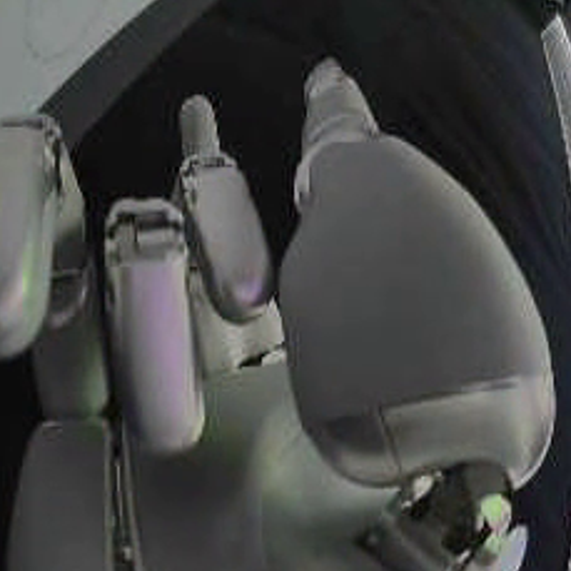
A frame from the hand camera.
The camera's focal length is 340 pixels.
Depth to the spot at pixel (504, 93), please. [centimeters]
Approx. 118.0 cm.
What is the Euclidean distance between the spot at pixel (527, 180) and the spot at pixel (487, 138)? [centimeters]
Approx. 26.0 cm.
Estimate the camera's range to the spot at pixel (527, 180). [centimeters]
Approx. 110.7 cm.
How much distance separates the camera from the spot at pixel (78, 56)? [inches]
Approx. 7.3 in.
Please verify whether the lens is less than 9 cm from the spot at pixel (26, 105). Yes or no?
No.
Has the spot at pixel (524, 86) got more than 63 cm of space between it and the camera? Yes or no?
Yes.
